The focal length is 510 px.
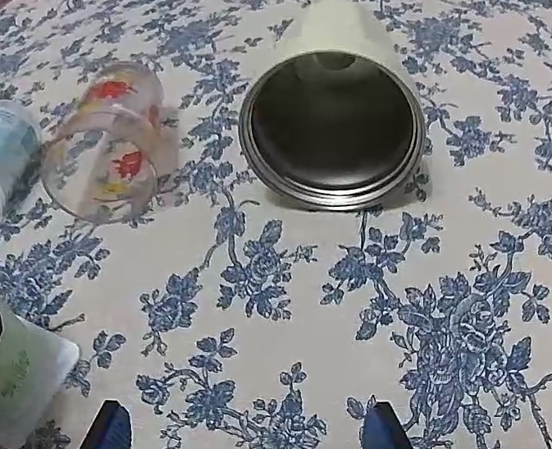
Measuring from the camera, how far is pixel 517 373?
192 mm

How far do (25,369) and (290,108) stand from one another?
183mm

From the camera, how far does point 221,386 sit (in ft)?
0.674

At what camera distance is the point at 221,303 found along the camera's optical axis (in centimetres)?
23.6

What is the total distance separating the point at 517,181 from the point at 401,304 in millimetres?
116

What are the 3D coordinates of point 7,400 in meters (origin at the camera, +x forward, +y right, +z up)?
(0.195, -0.121, -0.077)

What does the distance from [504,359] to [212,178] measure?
19.2 centimetres

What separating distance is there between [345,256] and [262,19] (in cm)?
31.3

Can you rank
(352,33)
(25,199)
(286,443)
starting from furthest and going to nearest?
(25,199), (352,33), (286,443)

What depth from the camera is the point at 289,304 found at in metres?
0.232

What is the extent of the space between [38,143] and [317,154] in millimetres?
208

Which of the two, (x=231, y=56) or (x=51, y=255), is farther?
(x=231, y=56)

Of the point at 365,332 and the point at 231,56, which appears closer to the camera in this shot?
the point at 365,332

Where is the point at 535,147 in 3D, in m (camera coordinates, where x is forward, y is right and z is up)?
(0.293, 0.166, 0.054)

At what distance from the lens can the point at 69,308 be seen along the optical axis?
24.6 centimetres

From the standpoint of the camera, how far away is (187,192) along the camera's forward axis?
297 mm

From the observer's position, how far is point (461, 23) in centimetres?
42.7

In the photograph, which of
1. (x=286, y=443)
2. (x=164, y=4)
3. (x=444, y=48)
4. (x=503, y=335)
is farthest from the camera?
(x=164, y=4)

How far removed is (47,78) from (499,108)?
405mm

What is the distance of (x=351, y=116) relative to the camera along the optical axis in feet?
0.899

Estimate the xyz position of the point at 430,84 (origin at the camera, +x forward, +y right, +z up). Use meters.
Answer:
(0.352, 0.114, 0.105)

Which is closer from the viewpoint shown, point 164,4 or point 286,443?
point 286,443

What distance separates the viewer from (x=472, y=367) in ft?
0.648
